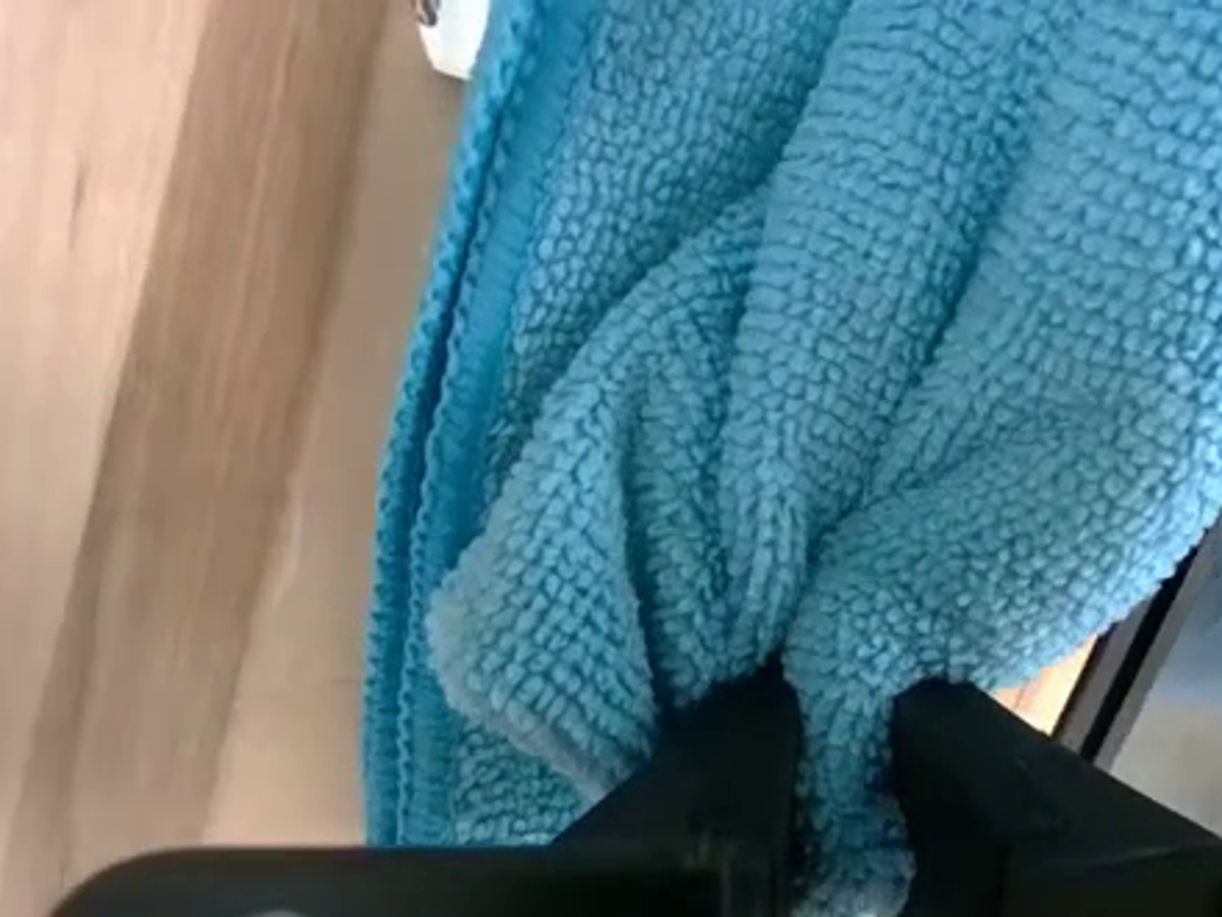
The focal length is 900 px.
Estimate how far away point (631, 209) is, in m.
0.089
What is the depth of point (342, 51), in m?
0.073
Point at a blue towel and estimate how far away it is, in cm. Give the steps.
Position in the image: (820, 654)
Endpoints: (419, 327), (1217, 511)
Apparent size = √((1217 - 419)² + (511 - 327)²) = 819 px
True size ≈ 7.9 cm
Depth = focal length × true size / apparent size = 900 × 7.9 / 819 = 8.7 cm
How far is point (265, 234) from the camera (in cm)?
7.6
